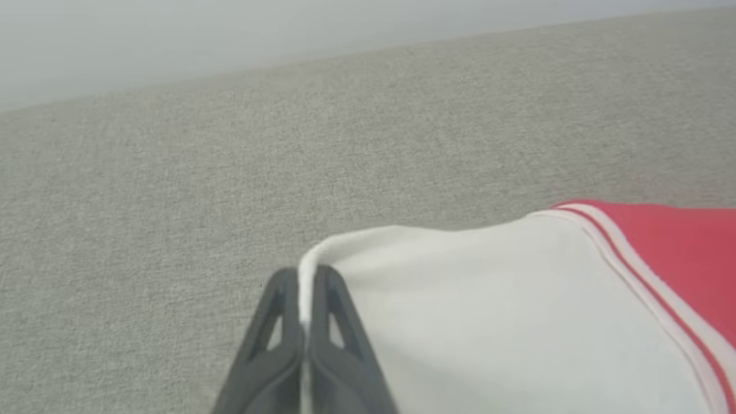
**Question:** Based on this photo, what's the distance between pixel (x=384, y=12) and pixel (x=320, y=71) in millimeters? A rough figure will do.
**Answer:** Around 193 millimeters.

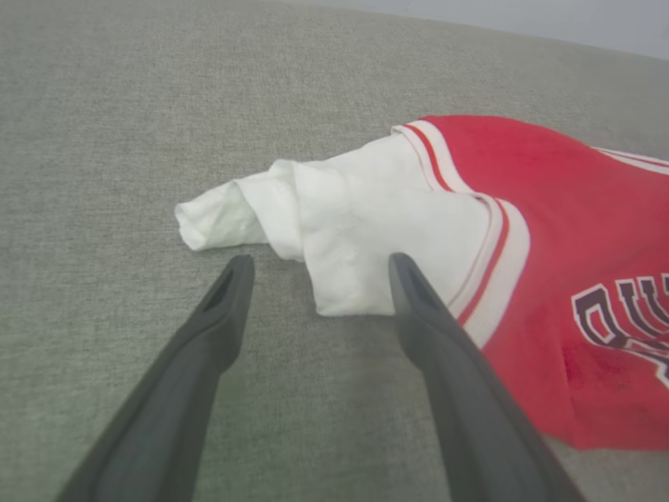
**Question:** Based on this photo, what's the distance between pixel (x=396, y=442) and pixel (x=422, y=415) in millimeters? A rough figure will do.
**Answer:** Around 14 millimeters.

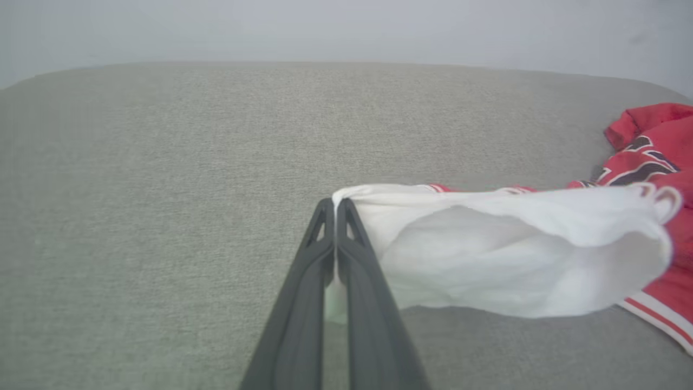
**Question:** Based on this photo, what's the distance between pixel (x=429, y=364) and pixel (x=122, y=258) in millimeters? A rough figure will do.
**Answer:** Around 197 millimeters.

